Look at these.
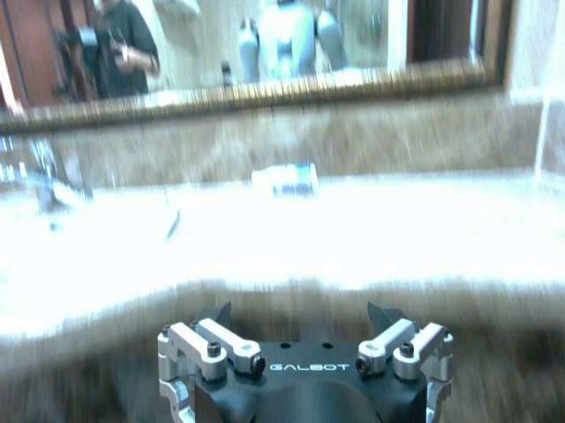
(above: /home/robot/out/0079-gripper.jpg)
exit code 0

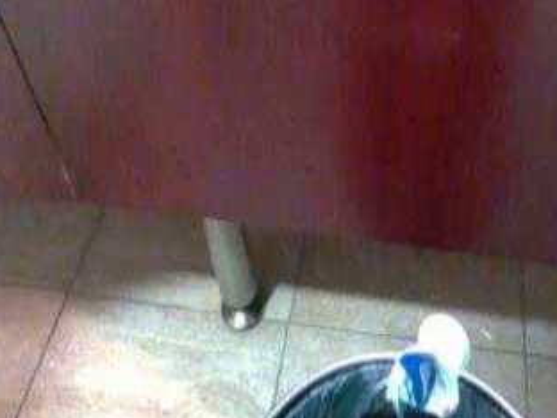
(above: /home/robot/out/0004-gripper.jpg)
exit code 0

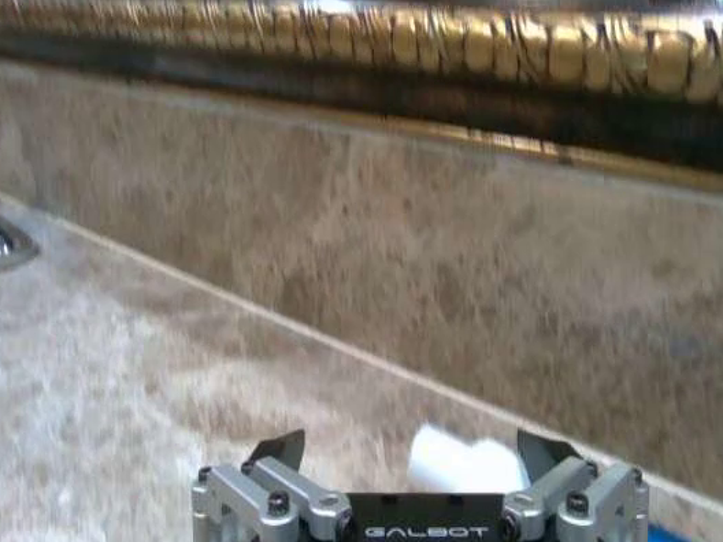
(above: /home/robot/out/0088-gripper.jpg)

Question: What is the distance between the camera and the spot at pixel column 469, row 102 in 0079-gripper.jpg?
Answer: Approx. 21.6 in

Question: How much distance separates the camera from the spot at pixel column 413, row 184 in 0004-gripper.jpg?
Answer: Approx. 19.2 in

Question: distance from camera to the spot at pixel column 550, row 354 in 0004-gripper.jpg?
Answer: Approx. 26.1 in

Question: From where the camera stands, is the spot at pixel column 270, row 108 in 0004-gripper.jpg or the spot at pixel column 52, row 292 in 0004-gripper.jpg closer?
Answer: The spot at pixel column 270, row 108 in 0004-gripper.jpg

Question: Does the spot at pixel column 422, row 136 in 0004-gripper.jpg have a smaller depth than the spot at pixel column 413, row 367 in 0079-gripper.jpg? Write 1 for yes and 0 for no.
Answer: 0

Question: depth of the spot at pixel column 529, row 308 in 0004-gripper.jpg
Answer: Approx. 27.5 in

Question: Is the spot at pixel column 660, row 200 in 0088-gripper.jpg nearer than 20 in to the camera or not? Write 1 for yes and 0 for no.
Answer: 1

